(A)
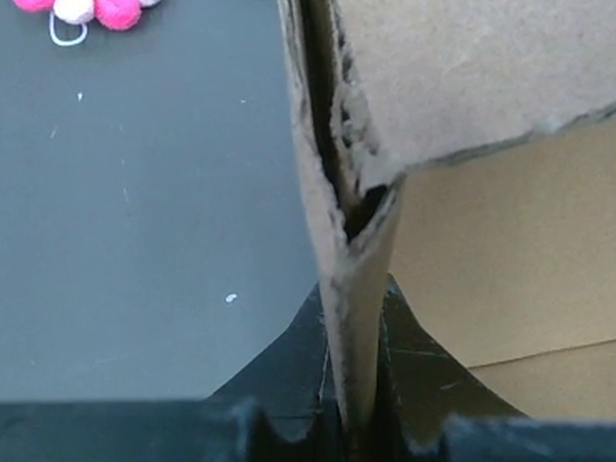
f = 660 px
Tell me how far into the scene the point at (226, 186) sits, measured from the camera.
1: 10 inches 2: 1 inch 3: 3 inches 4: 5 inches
1
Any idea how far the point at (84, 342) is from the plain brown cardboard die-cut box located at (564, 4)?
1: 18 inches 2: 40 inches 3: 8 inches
3
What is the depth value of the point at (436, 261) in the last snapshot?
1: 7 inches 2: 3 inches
1
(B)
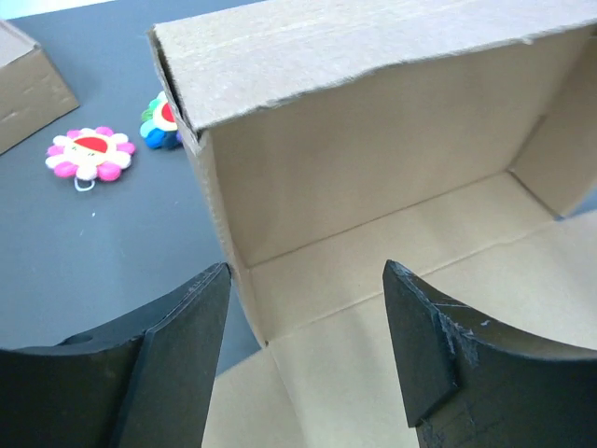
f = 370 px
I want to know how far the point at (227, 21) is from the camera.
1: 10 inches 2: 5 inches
2
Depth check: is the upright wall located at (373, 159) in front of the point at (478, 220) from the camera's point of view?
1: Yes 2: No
1
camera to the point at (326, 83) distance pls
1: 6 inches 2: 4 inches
2
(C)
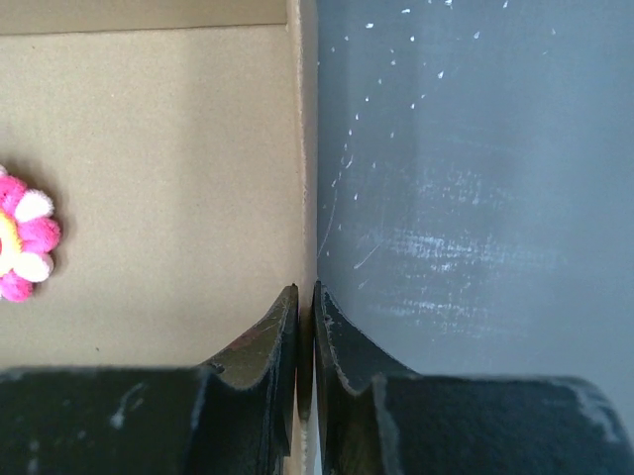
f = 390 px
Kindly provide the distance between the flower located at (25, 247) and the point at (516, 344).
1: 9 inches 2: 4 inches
1
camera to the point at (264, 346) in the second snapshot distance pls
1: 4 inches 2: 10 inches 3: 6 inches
2
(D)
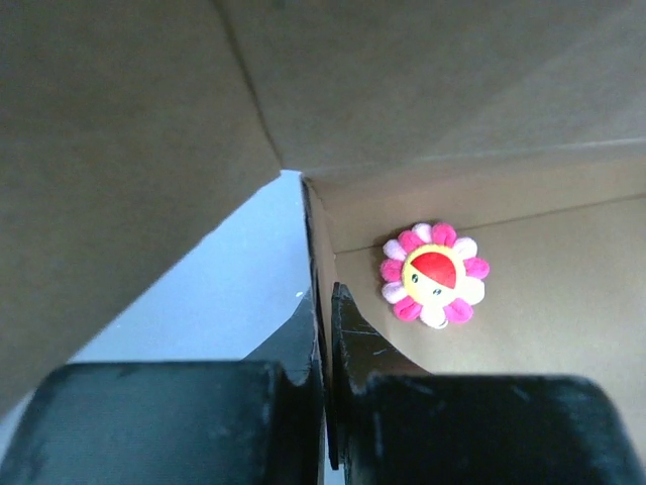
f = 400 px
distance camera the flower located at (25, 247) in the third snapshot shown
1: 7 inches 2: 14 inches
1
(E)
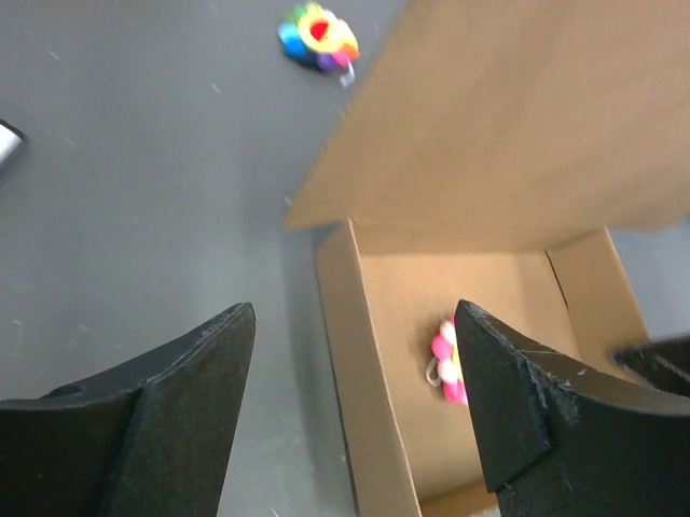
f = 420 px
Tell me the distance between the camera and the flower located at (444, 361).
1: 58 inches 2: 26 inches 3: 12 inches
3
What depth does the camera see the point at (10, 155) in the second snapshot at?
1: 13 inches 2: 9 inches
1
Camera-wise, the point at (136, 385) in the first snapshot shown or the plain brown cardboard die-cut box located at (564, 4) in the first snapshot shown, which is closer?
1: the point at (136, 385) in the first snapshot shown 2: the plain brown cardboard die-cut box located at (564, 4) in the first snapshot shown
2
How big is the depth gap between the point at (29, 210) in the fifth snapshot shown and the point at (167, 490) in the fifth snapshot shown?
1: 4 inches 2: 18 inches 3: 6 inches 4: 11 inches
3
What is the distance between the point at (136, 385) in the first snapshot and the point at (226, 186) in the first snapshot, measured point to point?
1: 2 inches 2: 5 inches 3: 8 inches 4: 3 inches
4
